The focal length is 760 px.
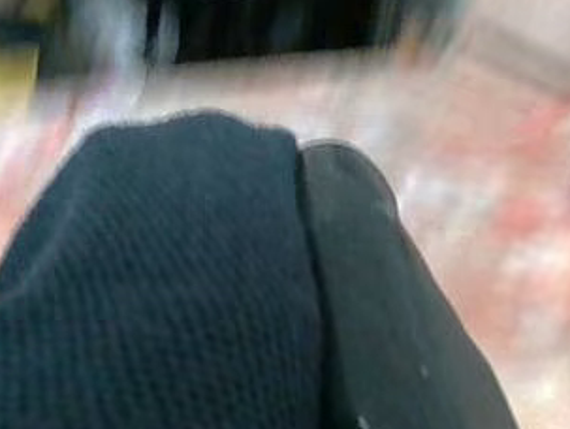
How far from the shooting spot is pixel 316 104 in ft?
2.728

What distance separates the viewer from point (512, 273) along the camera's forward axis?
563mm

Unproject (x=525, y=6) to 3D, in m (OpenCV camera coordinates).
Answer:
(0.308, -0.266, 1.028)

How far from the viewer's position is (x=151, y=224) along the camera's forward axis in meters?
0.065

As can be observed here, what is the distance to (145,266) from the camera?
65 millimetres

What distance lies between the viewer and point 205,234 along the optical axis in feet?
0.217

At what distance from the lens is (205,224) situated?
0.219ft

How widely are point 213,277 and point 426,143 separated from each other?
71.6cm

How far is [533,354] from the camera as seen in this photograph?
479 millimetres

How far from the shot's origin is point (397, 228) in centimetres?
8.8

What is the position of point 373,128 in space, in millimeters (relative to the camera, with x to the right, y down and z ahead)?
(87, -85, 784)

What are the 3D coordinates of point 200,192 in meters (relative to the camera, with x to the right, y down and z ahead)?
(-0.008, -0.002, 0.069)

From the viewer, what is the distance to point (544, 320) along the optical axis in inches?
20.19

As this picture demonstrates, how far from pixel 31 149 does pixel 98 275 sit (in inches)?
24.59
